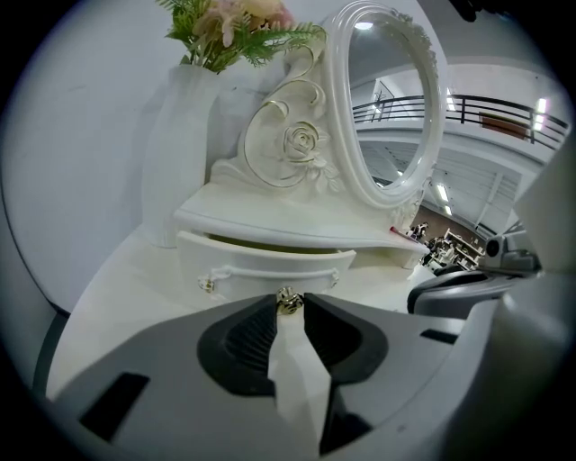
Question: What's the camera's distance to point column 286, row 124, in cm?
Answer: Depth: 17.7 cm.

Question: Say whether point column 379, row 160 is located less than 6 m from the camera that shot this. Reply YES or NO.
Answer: YES

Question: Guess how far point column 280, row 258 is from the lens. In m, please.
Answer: About 0.106 m.

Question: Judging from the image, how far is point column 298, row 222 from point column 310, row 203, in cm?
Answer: About 12.9 cm apart.

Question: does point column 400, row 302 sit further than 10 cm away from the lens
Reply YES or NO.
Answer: YES

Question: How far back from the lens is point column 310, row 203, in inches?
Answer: About 10.3 in.

